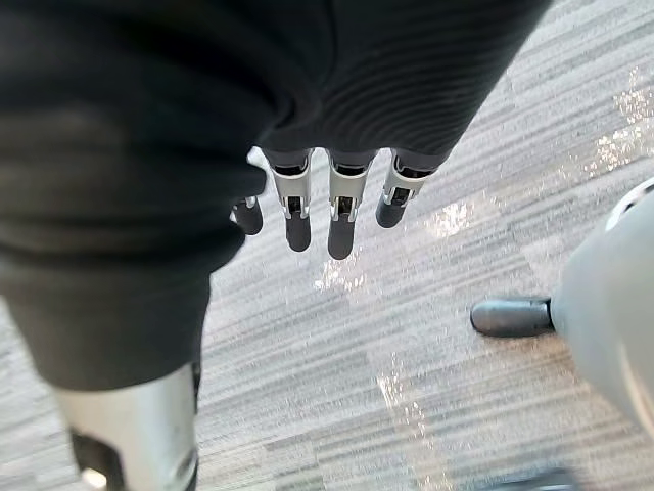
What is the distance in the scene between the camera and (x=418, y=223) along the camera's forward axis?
0.550 metres

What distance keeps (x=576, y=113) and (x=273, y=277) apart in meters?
0.596

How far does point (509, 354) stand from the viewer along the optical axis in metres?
0.477

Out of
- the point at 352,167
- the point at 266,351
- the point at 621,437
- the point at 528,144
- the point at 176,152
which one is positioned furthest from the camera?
the point at 266,351

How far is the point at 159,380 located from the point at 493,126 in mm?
636

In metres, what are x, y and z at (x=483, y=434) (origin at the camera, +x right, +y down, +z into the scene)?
(0.256, 0.272, 0.474)

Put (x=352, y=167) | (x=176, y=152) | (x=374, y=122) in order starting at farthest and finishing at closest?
(x=352, y=167)
(x=374, y=122)
(x=176, y=152)

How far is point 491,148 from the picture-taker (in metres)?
0.529

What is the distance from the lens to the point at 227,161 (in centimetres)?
4.9

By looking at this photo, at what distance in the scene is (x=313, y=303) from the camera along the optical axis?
1.951 ft

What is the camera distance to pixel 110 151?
3.8 cm

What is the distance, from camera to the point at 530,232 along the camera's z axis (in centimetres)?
48.8

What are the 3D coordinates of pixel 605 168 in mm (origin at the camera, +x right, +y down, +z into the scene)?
(441, -137, 466)

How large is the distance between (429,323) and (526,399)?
0.563 feet

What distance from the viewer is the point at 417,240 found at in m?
0.545

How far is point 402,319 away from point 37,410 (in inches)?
41.57

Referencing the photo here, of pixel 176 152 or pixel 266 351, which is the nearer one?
pixel 176 152

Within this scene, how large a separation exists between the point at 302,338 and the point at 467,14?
0.579m

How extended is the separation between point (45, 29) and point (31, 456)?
128.0cm

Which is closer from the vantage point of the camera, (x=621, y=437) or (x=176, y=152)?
(x=176, y=152)

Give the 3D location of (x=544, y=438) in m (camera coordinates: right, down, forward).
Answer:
(0.332, 0.264, 0.447)

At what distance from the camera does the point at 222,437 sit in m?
0.626

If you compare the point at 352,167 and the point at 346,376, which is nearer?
the point at 352,167
